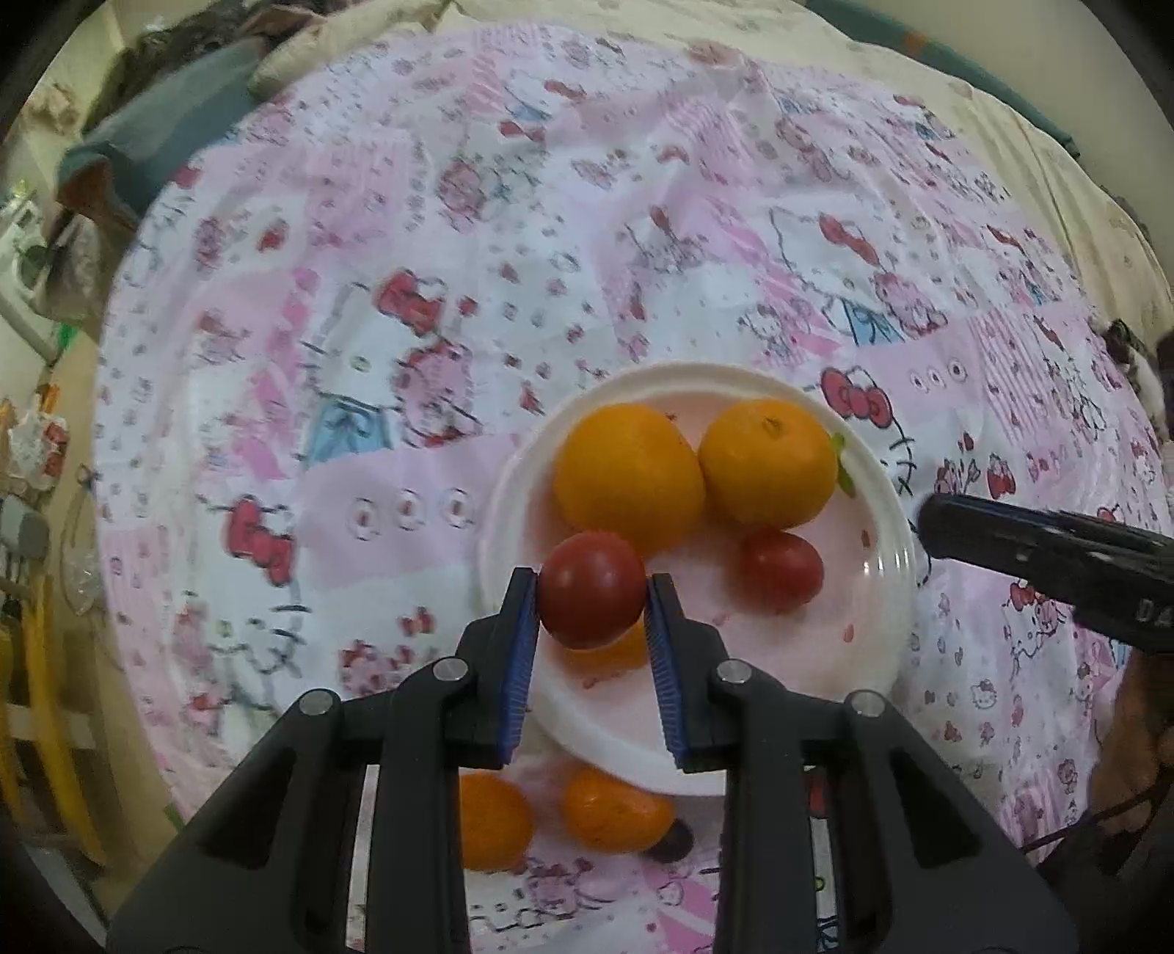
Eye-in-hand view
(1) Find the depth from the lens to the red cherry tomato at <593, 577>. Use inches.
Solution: That's 4.2 inches.
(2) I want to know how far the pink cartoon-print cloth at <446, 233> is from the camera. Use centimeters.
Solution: Somewhere near 27.5 centimeters.
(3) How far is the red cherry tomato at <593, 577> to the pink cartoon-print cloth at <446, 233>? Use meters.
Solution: ~0.274 meters
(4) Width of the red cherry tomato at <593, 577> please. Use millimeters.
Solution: Just about 27 millimeters.
